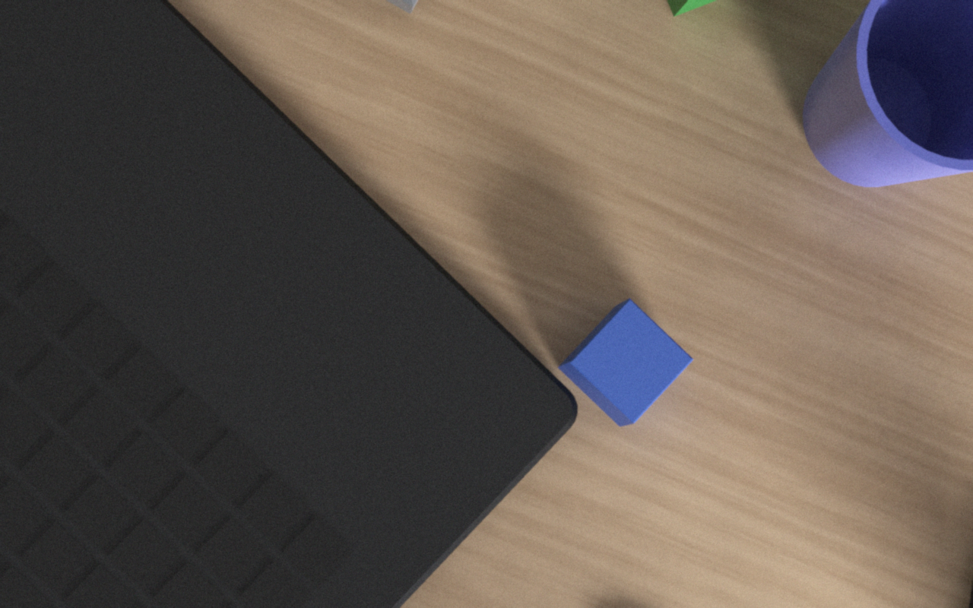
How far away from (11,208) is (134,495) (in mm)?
98

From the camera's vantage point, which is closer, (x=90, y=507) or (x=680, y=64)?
(x=90, y=507)

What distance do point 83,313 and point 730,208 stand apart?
213 mm

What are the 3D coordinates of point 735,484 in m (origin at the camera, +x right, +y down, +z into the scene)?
(0.081, 0.059, 0.753)

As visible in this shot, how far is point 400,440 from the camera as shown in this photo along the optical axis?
0.729 m

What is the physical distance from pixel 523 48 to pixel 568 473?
0.140 meters

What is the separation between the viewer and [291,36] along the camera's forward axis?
75.1cm

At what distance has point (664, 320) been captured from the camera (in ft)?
2.480

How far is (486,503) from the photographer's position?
0.730 meters

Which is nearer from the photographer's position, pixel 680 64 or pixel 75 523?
pixel 75 523

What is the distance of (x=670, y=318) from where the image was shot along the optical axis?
756mm

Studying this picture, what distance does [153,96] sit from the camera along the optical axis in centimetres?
73.0

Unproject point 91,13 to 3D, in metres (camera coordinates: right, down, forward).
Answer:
(-0.125, -0.092, 0.731)

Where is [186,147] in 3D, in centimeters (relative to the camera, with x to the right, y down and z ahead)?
(-9.5, -4.9, 73.0)

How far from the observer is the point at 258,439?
0.724 meters

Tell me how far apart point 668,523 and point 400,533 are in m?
0.089

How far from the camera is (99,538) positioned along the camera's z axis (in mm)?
715

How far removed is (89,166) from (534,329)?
15.2cm

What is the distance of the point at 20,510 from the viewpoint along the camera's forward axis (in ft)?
2.340

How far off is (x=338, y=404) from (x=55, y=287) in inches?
3.76
